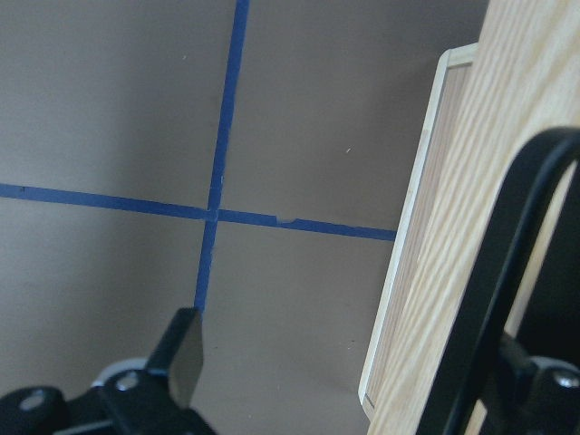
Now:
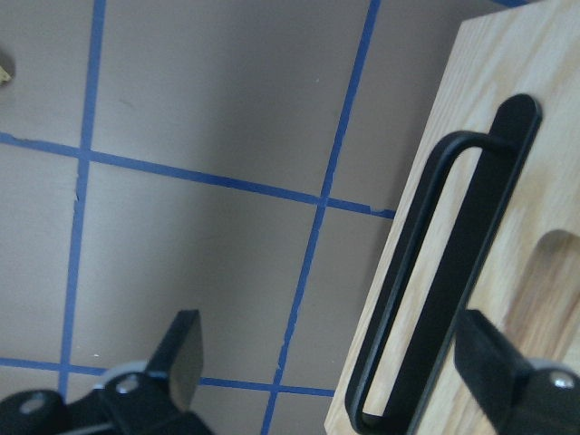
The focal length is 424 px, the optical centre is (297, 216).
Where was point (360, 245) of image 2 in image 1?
[269, 267]
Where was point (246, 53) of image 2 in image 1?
[81, 22]
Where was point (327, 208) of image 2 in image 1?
[219, 223]
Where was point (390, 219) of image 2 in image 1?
[307, 231]
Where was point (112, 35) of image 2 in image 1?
out of view
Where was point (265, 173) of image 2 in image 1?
[128, 183]
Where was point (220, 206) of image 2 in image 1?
[71, 230]
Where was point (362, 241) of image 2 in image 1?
[271, 262]
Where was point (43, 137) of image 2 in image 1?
out of view
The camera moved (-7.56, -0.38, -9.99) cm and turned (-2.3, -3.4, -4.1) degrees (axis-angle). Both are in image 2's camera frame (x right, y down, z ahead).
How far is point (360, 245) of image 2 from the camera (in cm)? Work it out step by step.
In image 1: (269, 267)
Lens distortion: small
With the camera's turn undone = (269, 267) rotated by (2.3, 3.4, 4.1) degrees = (291, 248)
Shift in x = 291 - 360 = -69 px
Pixels from centre = 291 - 297 = -6 px
Depth = (focal length * move right - pixels from centre * move ahead) / shift = (424 * (-7.56) - (-6) * (-9.99)) / (-69) = (-3205.44 - 59.94) / (-69) = -3265.38 / (-69) = 47.3 cm
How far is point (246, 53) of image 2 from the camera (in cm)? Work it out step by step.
In image 1: (81, 22)
Lens distortion: small
With the camera's turn undone = (81, 22) rotated by (2.3, 3.4, 4.1) degrees = (123, -7)
Shift in x = 123 - 246 = -123 px
Pixels from centre = 123 - 297 = -174 px
Depth = (focal length * move right - pixels from centre * move ahead) / shift = (424 * (-7.56) - (-174) * (-9.99)) / (-123) = (-3205.44 - 1738.26) / (-123) = -4943.7 / (-123) = 40.2 cm
